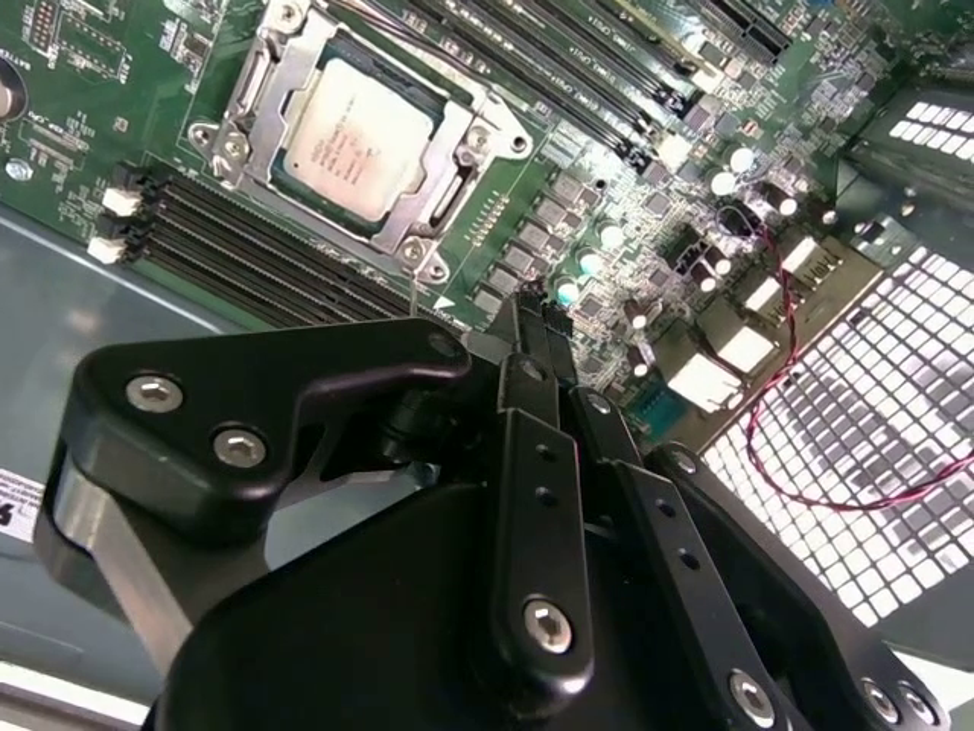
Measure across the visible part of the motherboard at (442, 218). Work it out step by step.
Actual size ≈ 29.0 cm
Endpoints: (34, 218), (836, 218)
Size in pixels = 836 - 34 = 802 px
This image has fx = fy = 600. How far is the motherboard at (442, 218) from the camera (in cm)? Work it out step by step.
Depth = focal length · actual size / size in pixels = 600 · 29.0 / 802 = 21.7 cm
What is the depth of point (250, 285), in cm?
23.2
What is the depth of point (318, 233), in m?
0.224
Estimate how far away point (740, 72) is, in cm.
19.4
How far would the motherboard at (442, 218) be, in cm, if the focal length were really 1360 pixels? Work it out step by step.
Depth = focal length · actual size / size in pixels = 1360 · 29.0 / 802 = 49.2 cm
